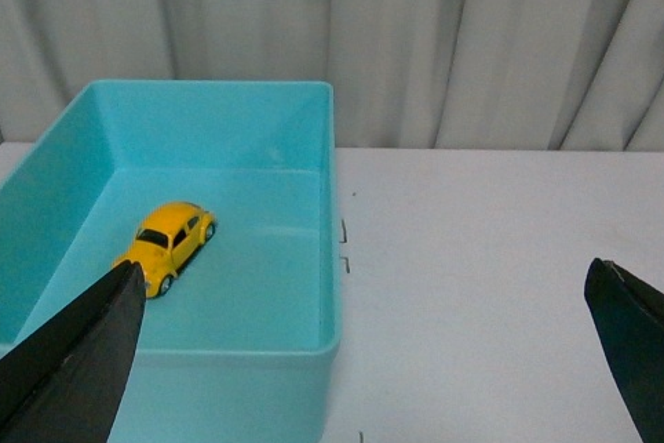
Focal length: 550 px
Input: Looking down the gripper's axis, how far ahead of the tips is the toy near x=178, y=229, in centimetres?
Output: 25 centimetres
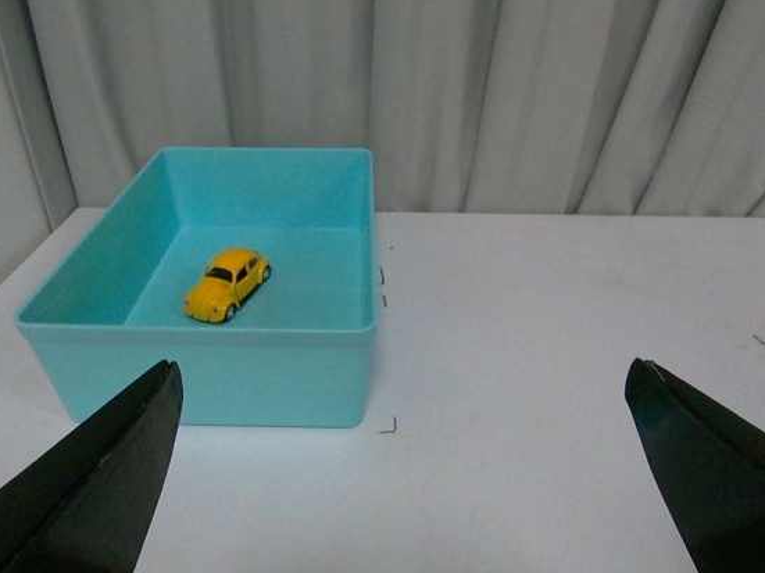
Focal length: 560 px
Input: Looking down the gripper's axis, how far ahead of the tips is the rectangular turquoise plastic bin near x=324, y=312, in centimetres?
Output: 35 centimetres
